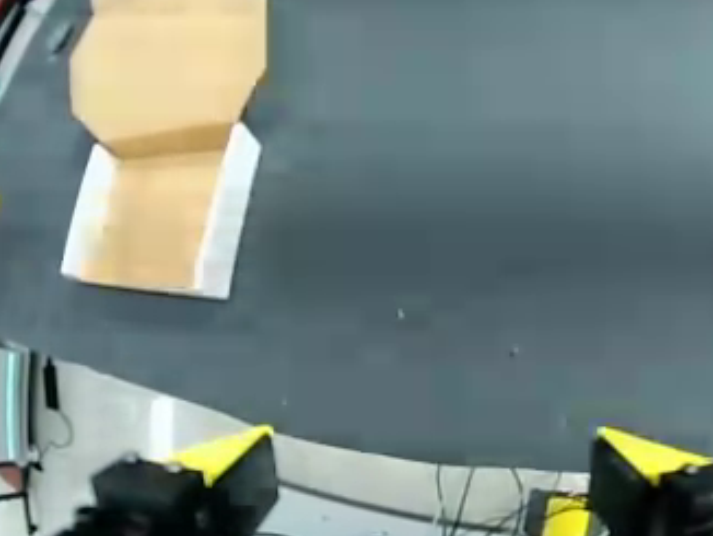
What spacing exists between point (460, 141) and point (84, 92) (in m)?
0.395

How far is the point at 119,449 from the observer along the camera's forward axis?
132.4 centimetres

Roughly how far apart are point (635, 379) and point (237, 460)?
0.281 meters

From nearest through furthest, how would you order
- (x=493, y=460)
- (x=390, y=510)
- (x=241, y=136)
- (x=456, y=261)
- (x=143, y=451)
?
(x=493, y=460) < (x=456, y=261) < (x=241, y=136) < (x=390, y=510) < (x=143, y=451)

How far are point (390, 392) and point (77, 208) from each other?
0.366 metres

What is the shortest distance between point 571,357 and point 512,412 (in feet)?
0.184

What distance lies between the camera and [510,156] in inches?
12.99

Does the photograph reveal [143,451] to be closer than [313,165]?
No

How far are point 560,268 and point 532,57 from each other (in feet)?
0.612

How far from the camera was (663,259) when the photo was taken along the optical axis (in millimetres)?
278

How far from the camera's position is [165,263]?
16.06 inches

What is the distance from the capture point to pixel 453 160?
0.343 meters

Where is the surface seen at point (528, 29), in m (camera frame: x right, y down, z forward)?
(0.147, -0.216, 0.350)

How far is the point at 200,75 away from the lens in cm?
35.8

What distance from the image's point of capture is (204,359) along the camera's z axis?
37.6 cm

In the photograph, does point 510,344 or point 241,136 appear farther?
point 241,136

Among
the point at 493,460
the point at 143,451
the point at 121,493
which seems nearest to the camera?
the point at 121,493

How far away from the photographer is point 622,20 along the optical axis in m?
0.324

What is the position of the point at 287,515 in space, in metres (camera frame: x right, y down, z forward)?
(-0.185, 0.594, 0.990)

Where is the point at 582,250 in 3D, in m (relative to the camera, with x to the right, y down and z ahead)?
(0.161, -0.012, 0.299)

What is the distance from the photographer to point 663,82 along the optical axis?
0.302 m

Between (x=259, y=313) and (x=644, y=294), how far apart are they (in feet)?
0.972

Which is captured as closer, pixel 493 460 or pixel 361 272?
pixel 493 460
